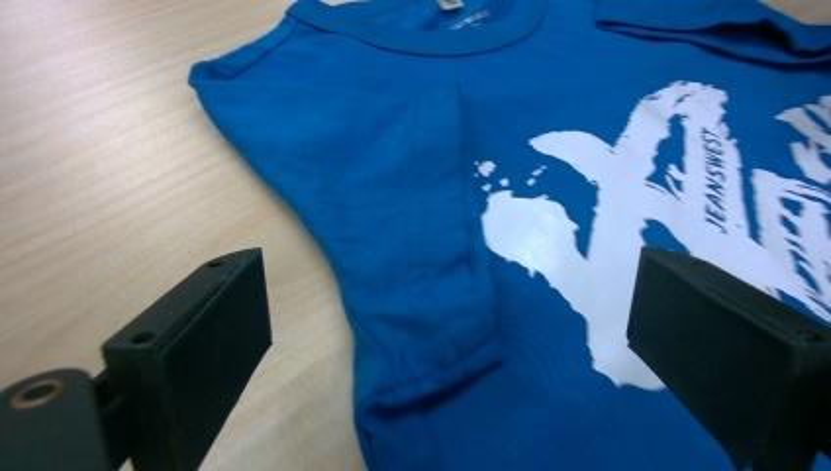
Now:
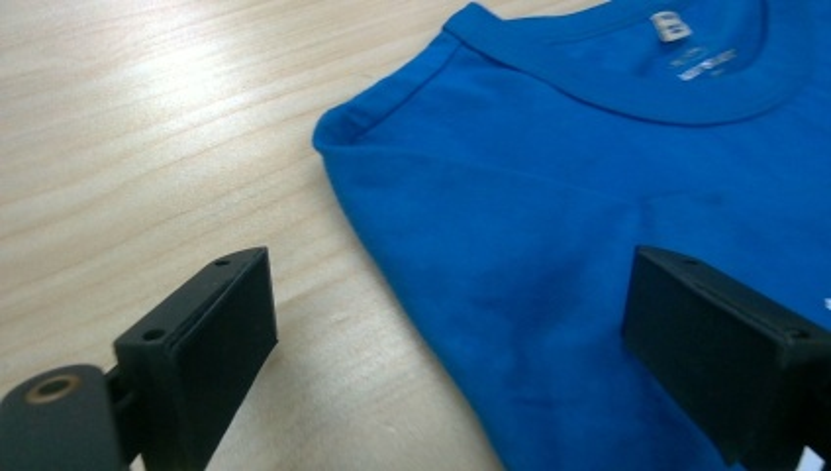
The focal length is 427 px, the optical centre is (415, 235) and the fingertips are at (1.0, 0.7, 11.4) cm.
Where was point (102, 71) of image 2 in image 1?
[27, 64]
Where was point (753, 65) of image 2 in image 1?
[502, 19]
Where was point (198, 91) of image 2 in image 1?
[109, 69]
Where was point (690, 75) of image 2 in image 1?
[458, 27]
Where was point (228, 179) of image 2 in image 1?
[135, 119]
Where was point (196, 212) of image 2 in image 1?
[111, 140]
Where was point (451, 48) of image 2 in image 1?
[292, 25]
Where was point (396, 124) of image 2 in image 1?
[253, 73]
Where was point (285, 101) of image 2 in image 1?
[175, 70]
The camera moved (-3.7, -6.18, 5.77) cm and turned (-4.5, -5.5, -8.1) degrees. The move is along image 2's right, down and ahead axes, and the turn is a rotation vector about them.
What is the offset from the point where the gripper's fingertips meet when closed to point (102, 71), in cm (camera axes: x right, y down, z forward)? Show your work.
Same point in image 1: (27, 64)
Lens distortion: small
With the camera's turn undone = (27, 64) rotated by (4.5, 5.5, 8.1) degrees = (111, -10)
Disparity in y = -10 - 71 = -81 px
Pixels from centre = -10 - 235 = -245 px
Depth = (focal length * move down - pixels from centre * move ahead) / disparity = (427 * (-6.18) - (-245) * 5.77) / (-81) = (-2638.86 - (-1413.65)) / (-81) = -1225.21 / (-81) = 15.1 cm
Right of the camera ~ -11.2 cm
Down from the camera ~ -5.9 cm
Offset = (right, down, depth) - fingertips = (-11.2, -5.9, 15.1) - (1.0, 0.7, 11.4) = (-12.2, -6.6, 3.7) cm
Is that point where the fingertips would close? no
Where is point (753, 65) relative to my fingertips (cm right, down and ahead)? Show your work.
Same point in image 1: (502, 19)
Lens distortion: small
With the camera's turn undone = (502, 19) rotated by (4.5, 5.5, 8.1) degrees = (585, -13)
Disparity in x = 585 - 753 = -168 px
Pixels from centre = 585 - 415 = 170 px
Depth = (focal length * move right - pixels from centre * move ahead) / disparity = (427 * (-3.7) - 170 * 5.77) / (-168) = (-1579.9 - 980.9) / (-168) = -2560.8 / (-168) = 15.2 cm
Right of the camera ~ 12.2 cm
Down from the camera ~ -6.1 cm
Offset = (right, down, depth) - fingertips = (12.2, -6.1, 15.2) - (1.0, 0.7, 11.4) = (11.2, -6.8, 3.8) cm
Is that point where the fingertips would close? no
